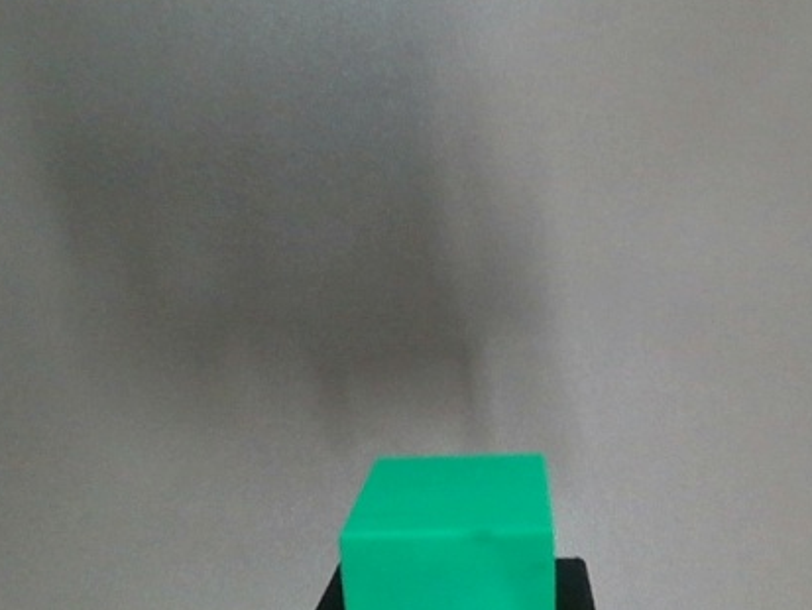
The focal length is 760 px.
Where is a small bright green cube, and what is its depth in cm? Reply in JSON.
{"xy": [451, 585], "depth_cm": 12.2}
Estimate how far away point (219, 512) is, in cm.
22.9
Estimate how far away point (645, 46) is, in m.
0.246
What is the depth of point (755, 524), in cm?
25.5
